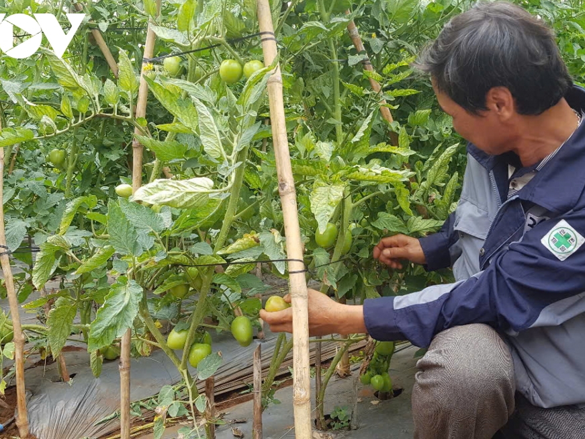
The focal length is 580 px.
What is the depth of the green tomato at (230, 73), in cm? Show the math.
Opposite edges: (230, 59), (230, 84)
Real size: about 5.3 cm
Apparent size = 84 - 59 = 25 px
Depth = focal length * real size / apparent size = 580 * 5.3 / 25 = 123.0 cm
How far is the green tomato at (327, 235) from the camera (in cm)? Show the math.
Opposite edges: (329, 222), (329, 248)
Real size: about 6.2 cm
Apparent size = 248 - 222 = 26 px
Depth = focal length * real size / apparent size = 580 * 6.2 / 26 = 138.3 cm
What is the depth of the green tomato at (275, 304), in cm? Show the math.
Opposite edges: (264, 305), (290, 305)
Real size: about 5.9 cm
Apparent size = 290 - 264 = 26 px
Depth = focal length * real size / apparent size = 580 * 5.9 / 26 = 131.6 cm
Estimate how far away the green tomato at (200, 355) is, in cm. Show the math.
Opposite edges: (209, 344), (189, 364)
Real size: about 6.8 cm
Apparent size = sqrt((209 - 189)^2 + (364 - 344)^2) = 28 px
Depth = focal length * real size / apparent size = 580 * 6.8 / 28 = 140.9 cm
